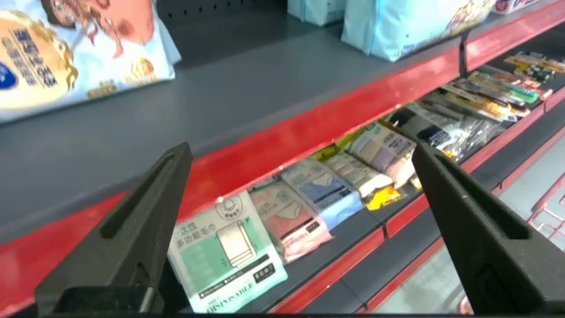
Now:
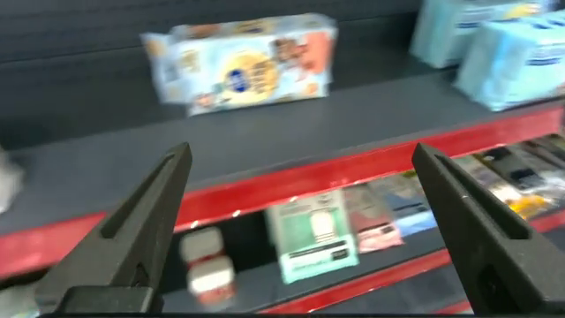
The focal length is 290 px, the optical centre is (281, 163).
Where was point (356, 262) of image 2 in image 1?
[286, 276]
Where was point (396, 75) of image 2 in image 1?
[273, 38]
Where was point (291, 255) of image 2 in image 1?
[203, 294]
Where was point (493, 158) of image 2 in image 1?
[398, 122]
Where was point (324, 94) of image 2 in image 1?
[170, 74]
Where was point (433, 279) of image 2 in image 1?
[373, 257]
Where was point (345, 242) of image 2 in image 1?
[267, 256]
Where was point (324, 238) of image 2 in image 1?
[240, 259]
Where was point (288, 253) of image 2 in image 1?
[198, 292]
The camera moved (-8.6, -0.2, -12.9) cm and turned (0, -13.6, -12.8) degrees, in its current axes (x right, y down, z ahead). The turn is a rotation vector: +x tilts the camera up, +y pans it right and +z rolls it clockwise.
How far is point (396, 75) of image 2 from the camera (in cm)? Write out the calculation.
Match in image 1: (273, 38)
Lens distortion: small
With the camera's turn undone = (273, 38) rotated by (0, 13.6, 12.8) degrees = (371, 43)
Shift in y = 43 − 75 = -32 px
Pixels from centre = 43 − 163 = -120 px
Depth = (focal length × move down − pixels from centre × move ahead) / shift = (290 × (-0.2) − (-120) × (-12.9)) / (-32) = (-58 − 1548) / (-32) = -1606 / (-32) = 50.2 cm
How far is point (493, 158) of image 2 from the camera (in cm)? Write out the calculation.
Match in image 1: (398, 122)
Lens distortion: small
With the camera's turn undone = (398, 122) rotated by (0, 13.6, 12.8) degrees = (495, 155)
Shift in y = 155 − 158 = -3 px, too small to triangulate
Depth by eye ≈ 83.1 cm
